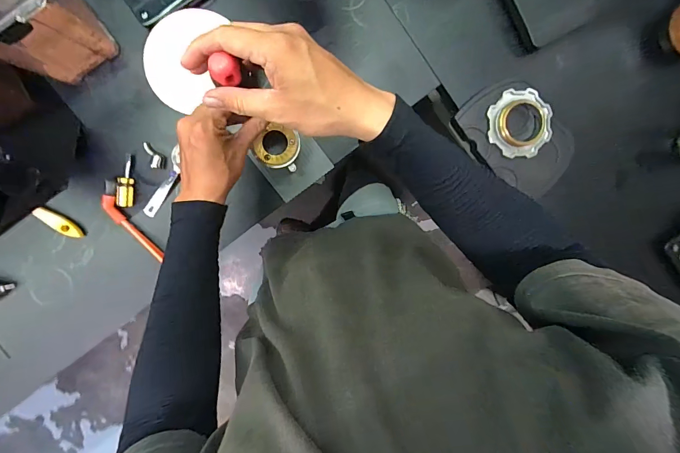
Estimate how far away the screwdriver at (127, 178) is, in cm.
52.1
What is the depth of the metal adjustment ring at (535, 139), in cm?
56.3
